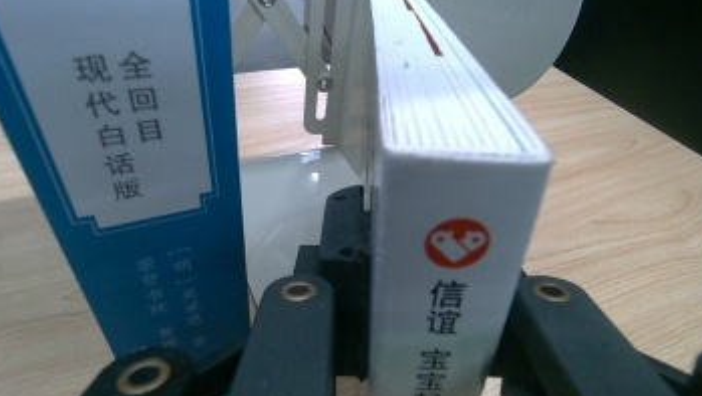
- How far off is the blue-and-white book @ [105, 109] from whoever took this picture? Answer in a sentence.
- The depth is 55 millimeters.
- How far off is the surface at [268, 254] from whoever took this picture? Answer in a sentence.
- The depth is 217 millimeters.
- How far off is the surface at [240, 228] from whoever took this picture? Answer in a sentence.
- The depth is 78 millimeters.
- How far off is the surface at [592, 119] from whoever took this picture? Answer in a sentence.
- The depth is 376 millimeters.
